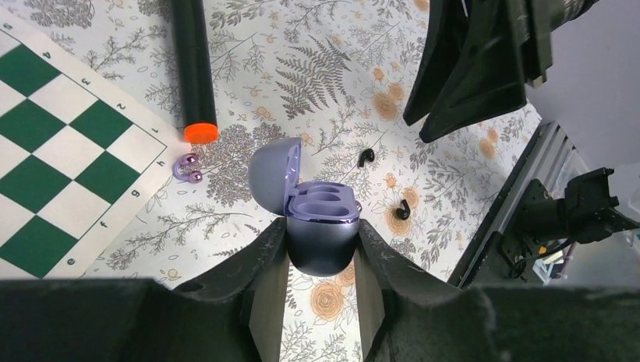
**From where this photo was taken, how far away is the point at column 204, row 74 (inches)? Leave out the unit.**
13.6

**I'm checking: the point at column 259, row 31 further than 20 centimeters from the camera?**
yep

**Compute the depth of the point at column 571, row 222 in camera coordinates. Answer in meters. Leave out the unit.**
0.475

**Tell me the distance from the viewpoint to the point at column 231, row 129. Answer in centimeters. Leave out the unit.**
37.4

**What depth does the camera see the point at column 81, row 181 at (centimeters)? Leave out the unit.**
29.2

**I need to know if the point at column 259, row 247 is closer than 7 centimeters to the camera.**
nope

